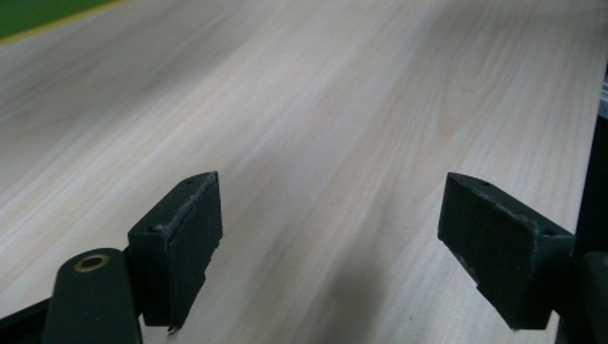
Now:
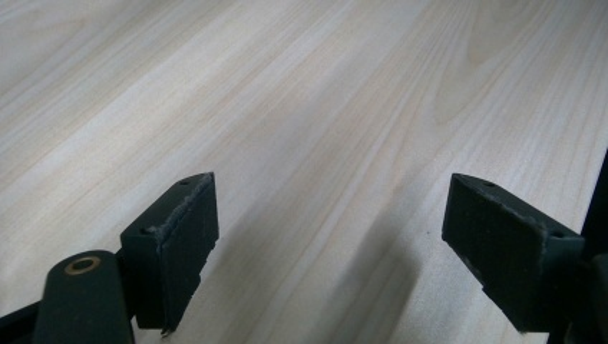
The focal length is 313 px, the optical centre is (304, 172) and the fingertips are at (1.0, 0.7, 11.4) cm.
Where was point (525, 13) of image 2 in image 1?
[489, 82]
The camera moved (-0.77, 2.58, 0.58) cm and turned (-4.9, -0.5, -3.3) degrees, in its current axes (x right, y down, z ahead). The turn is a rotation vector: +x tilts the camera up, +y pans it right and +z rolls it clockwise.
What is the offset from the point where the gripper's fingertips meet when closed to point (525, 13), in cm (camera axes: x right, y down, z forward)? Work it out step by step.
In image 1: (489, 82)
Lens distortion: small
With the camera's turn undone = (489, 82) rotated by (4.9, 0.5, 3.3) degrees = (504, 63)
Disparity in y = 63 − 13 = 50 px
Pixels from centre = 63 − 172 = -109 px
Depth = (focal length × move down − pixels from centre × move ahead) ÷ disparity = (313 × 2.58 − (-109) × 0.58) ÷ 50 = (807.54 − (-63.22)) ÷ 50 = 870.76 ÷ 50 = 17.4 cm
Right of the camera ≈ 12.5 cm
Down from the camera ≈ -9.0 cm
Offset = (right, down, depth) − fingertips = (12.5, -9.0, 17.4) − (1.0, 0.7, 11.4) = (11.5, -9.7, 6.0) cm
Is that point where the fingertips would close? no
